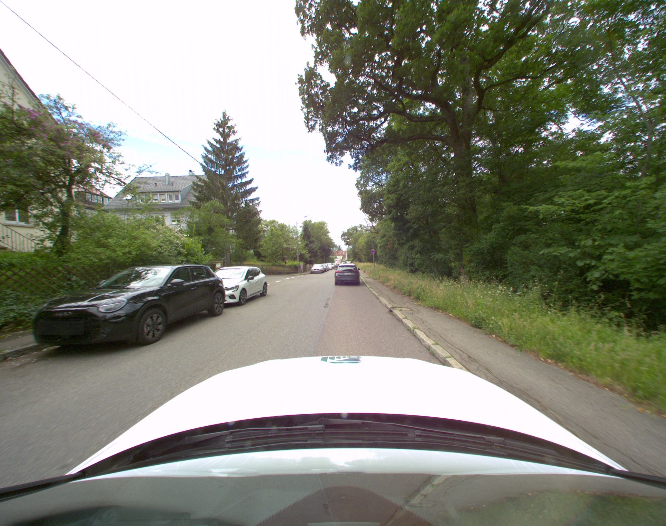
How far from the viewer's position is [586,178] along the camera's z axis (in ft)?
22.2

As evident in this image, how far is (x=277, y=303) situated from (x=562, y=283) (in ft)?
29.5

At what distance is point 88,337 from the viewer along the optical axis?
4.11 m

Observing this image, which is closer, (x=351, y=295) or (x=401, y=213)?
(x=351, y=295)

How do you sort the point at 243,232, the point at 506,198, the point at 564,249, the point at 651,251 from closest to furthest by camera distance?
1. the point at 651,251
2. the point at 564,249
3. the point at 506,198
4. the point at 243,232

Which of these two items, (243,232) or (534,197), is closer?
(534,197)

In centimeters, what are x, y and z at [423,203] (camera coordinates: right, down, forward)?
(450, -302, 1303)

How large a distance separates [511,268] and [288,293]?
9.55m

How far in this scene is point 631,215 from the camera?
20.9 feet

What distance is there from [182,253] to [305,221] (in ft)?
178

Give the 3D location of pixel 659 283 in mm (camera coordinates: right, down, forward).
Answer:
(6138, 411, 4750)

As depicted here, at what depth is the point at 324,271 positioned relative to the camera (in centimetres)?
3960

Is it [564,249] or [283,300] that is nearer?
[564,249]

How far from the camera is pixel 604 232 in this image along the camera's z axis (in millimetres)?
6502

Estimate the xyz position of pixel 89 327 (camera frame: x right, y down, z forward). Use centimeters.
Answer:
(-414, 109, 416)

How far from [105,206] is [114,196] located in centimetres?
80

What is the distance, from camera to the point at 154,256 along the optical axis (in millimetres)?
9281

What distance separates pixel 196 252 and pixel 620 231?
15334 millimetres

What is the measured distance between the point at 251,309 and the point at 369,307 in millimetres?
3989

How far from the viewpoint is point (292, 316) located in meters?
7.01

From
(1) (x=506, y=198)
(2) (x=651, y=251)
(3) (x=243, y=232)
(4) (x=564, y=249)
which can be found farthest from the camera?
(3) (x=243, y=232)

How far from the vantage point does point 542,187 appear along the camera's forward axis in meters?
10.9

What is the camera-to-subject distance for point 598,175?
676cm
